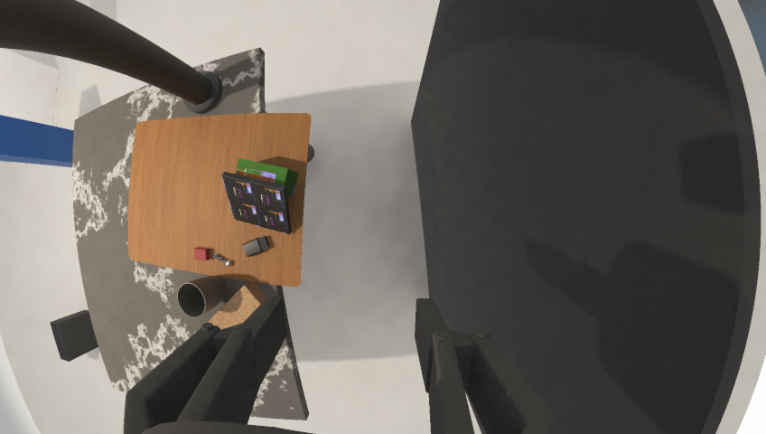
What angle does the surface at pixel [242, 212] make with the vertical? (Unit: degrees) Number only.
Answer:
44
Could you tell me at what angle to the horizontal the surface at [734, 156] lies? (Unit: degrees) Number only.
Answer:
89
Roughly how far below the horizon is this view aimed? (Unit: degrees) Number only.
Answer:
88
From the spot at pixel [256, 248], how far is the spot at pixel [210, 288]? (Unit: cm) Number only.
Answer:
11.5
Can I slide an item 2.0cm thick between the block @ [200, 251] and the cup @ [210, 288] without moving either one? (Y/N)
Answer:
Y
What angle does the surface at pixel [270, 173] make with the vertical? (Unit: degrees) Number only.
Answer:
90
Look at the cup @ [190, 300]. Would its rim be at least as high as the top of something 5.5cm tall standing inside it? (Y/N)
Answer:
Y
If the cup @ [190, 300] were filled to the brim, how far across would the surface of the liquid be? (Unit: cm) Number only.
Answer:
6.1
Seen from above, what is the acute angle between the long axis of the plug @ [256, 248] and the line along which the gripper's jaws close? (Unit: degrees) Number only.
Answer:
21
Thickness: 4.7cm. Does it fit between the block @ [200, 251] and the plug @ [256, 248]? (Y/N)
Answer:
Y
